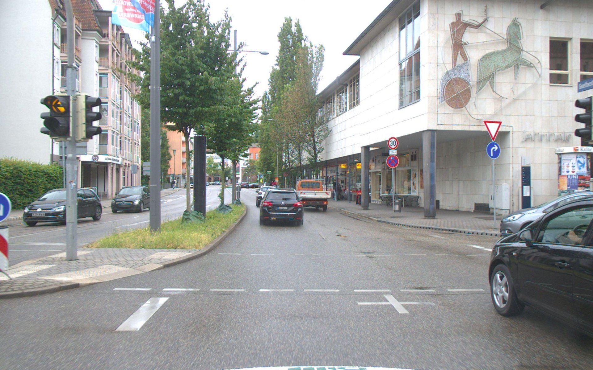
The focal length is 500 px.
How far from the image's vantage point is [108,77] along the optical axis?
50.8 metres

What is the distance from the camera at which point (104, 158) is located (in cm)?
4968

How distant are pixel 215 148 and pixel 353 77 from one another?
18.9m

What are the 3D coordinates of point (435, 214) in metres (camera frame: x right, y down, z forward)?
(6.76, 1.58, 25.18)

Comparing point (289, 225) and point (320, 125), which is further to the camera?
point (320, 125)

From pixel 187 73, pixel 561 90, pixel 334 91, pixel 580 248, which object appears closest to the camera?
pixel 580 248

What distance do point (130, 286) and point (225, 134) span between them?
16.8 metres

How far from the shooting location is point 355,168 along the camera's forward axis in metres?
45.3

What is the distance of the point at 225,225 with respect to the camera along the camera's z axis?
16534 mm

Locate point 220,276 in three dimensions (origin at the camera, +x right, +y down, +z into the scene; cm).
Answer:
(-141, 156, 864)

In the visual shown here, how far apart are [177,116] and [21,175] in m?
18.7

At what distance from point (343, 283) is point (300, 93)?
4110cm

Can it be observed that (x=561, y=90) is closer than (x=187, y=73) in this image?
No

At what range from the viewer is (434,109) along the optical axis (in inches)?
872

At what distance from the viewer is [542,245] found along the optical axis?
523 centimetres

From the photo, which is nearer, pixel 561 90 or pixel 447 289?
pixel 447 289

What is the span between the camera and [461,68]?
2234 cm

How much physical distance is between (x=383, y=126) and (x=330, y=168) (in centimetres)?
2675

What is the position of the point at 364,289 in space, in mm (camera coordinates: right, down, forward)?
(957, 1550, 7552)

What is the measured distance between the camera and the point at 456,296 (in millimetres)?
7066

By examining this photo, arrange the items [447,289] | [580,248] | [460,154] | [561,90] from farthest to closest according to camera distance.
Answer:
[460,154] > [561,90] > [447,289] > [580,248]

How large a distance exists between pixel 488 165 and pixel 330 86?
21438mm

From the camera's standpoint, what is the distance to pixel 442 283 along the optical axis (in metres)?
8.02
